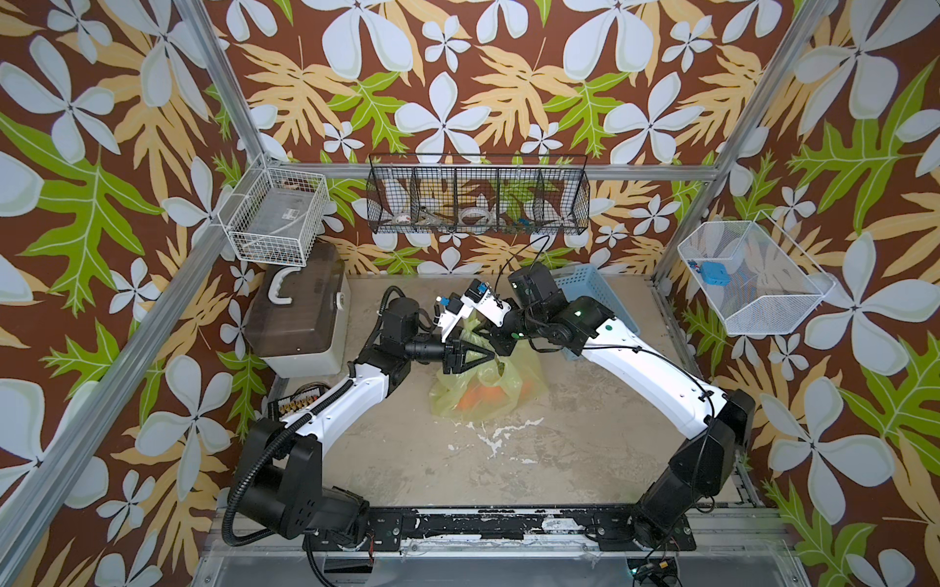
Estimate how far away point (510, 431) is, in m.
0.896
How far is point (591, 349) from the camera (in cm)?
51.8
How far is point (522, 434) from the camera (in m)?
0.893
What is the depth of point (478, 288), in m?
0.642
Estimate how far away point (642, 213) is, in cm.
107.2
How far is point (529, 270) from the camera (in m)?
0.582
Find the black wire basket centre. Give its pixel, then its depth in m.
(457, 193), 0.987 m
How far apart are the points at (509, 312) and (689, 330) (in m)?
0.748
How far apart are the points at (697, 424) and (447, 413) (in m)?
0.551
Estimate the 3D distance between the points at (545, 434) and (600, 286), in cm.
50.7
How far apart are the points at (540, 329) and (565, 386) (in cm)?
46.7
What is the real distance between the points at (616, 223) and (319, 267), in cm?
87.6
